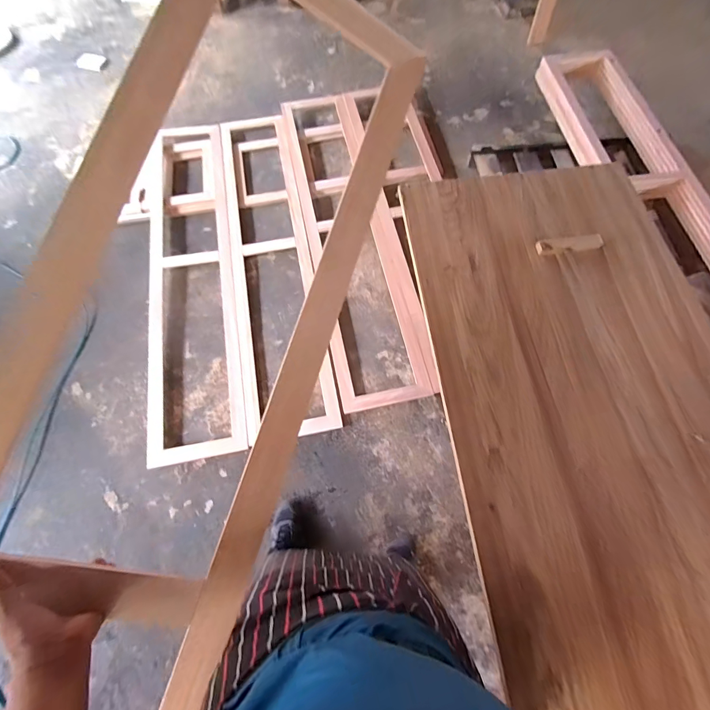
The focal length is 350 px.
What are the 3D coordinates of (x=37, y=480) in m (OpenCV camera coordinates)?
(-1.209, 0.478, 1.319)

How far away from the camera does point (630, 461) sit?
54.4cm

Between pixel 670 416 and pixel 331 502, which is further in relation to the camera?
pixel 331 502

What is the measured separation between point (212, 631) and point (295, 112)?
2347 millimetres

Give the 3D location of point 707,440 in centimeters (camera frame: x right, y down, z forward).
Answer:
(55.2, 13.4, 55.2)

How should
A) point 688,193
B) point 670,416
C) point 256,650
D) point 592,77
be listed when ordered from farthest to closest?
point 592,77, point 688,193, point 670,416, point 256,650

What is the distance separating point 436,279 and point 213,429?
3.820 feet

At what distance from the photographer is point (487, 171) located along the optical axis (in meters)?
1.82

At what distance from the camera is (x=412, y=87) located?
0.63m

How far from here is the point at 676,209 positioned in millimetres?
1642

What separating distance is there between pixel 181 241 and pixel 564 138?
207.7cm

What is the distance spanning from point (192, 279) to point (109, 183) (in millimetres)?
1316

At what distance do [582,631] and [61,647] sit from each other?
0.62 metres

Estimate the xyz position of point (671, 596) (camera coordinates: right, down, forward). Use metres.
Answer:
(0.429, 0.328, 0.477)

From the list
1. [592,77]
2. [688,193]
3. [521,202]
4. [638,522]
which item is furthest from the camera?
[592,77]

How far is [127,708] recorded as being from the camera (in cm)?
109.3

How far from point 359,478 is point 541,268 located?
1.00 meters

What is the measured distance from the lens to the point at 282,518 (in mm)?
1267

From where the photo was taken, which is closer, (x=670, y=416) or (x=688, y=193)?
(x=670, y=416)

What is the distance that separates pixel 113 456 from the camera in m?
1.39

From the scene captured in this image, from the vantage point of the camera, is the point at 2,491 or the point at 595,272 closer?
the point at 595,272

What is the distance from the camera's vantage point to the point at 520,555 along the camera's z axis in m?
0.50

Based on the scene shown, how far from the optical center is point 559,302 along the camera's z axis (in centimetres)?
65.4
